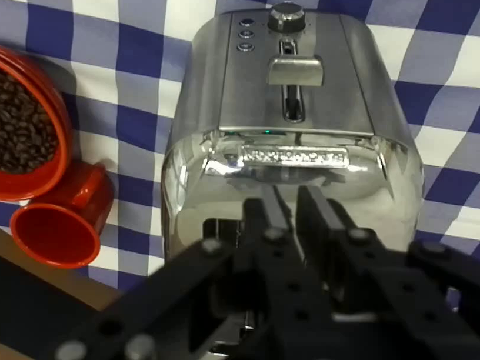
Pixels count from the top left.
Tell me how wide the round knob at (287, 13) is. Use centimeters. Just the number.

2.5

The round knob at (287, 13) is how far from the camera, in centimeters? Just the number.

29.7

